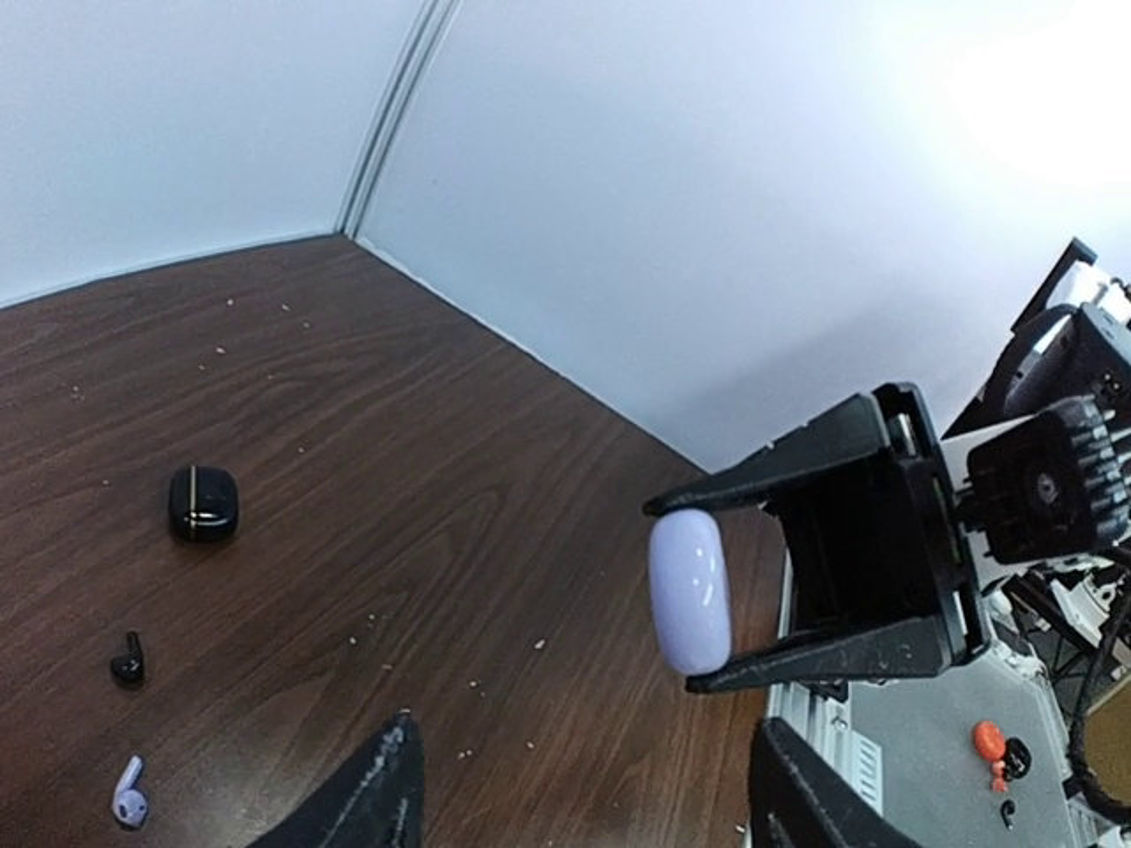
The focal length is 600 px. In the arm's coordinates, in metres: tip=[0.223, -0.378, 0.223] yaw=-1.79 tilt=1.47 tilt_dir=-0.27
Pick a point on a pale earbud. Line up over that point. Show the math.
Pale earbud: pixel (131, 808)
Going straight down, the gripper lands: below the image
Offset right in the image ≈ -0.119 m
Offset up in the image ≈ 0.011 m
Image right, in the arm's axes = (cos(yaw), sin(yaw)) = (cos(-1.79), sin(-1.79)) = (-0.217, -0.976)
Image up, in the arm's axes = (-sin(yaw), cos(yaw)) = (0.976, -0.217)
Move = offset right × image right + offset up × image up = -0.119 × (-0.217, -0.976) + 0.011 × (0.976, -0.217) = (0.037, 0.114) m
Target = tip + move = (0.223, -0.378) + (0.037, 0.114) = (0.260, -0.264) m
Distance to move = √(0.037² + 0.114²) = 0.120 m
Lined up before the move (within 0.02 m)? 0.120 ≥ 0.02, so no
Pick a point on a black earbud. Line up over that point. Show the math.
Black earbud: pixel (128, 666)
Going straight down, the gripper lands: below the image
Offset right in the image ≈ -0.153 m
Offset up in the image ≈ 0.076 m
Image right, in the arm's axes = (cos(yaw), sin(yaw)) = (cos(-1.79), sin(-1.79)) = (-0.217, -0.976)
Image up, in the arm's axes = (-sin(yaw), cos(yaw)) = (0.976, -0.217)
Move = offset right × image right + offset up × image up = -0.153 × (-0.217, -0.976) + 0.076 × (0.976, -0.217) = (0.107, 0.133) m
Target = tip + move = (0.223, -0.378) + (0.107, 0.133) = (0.330, -0.245) m
Distance to move = √(0.107² + 0.133²) = 0.171 m
Lined up before the move (within 0.02 m)? 0.171 ≥ 0.02, so no
